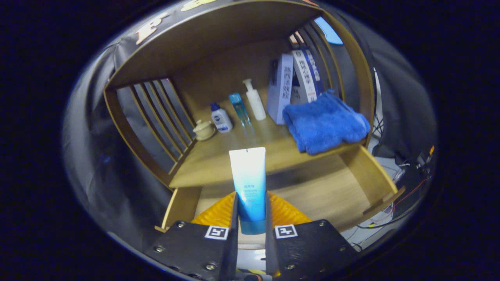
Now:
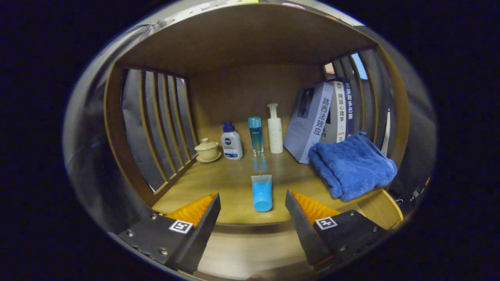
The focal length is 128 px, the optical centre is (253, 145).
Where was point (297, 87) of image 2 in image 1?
[266, 60]
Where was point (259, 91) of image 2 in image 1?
[234, 71]
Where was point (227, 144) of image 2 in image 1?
[217, 120]
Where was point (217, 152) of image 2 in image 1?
[212, 129]
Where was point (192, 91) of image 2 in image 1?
[178, 85]
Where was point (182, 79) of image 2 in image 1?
[166, 79]
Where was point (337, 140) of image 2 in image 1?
[309, 100]
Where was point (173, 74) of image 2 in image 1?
[157, 78]
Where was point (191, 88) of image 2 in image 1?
[176, 83]
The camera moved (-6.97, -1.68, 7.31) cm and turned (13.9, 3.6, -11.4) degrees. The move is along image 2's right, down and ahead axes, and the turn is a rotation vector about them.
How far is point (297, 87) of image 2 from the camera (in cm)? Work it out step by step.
In image 1: (266, 60)
Lens distortion: too large to triangulate
Depth by eye: about 40.6 cm
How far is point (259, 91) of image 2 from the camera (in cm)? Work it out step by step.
In image 1: (234, 71)
Lens distortion: too large to triangulate
Depth by eye: about 41.8 cm
